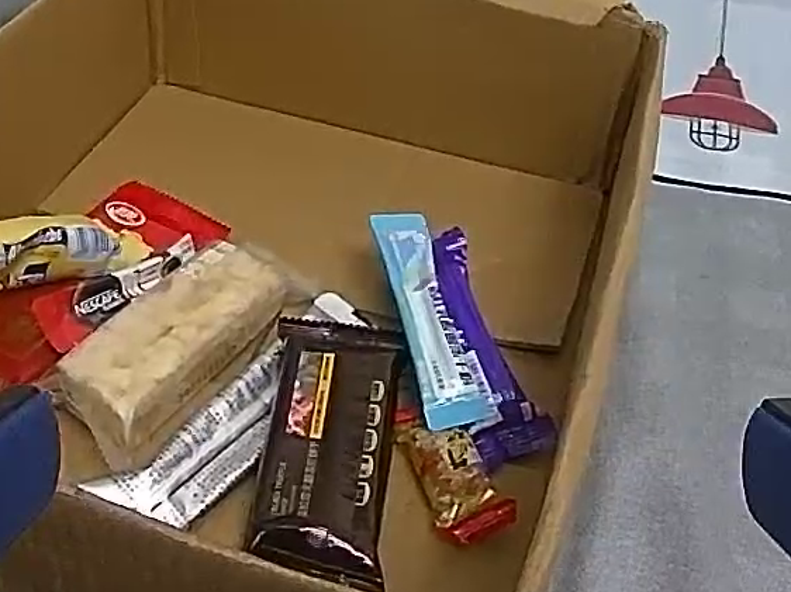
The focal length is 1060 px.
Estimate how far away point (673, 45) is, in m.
0.68
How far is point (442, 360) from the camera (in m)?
0.41
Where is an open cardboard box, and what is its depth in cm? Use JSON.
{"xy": [610, 280], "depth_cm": 34.4}
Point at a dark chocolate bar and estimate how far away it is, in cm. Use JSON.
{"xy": [328, 449], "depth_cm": 37.7}
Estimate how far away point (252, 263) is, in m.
0.45
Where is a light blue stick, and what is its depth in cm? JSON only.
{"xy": [434, 322], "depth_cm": 42.3}
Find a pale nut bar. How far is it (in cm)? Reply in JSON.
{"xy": [173, 350], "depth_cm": 40.2}
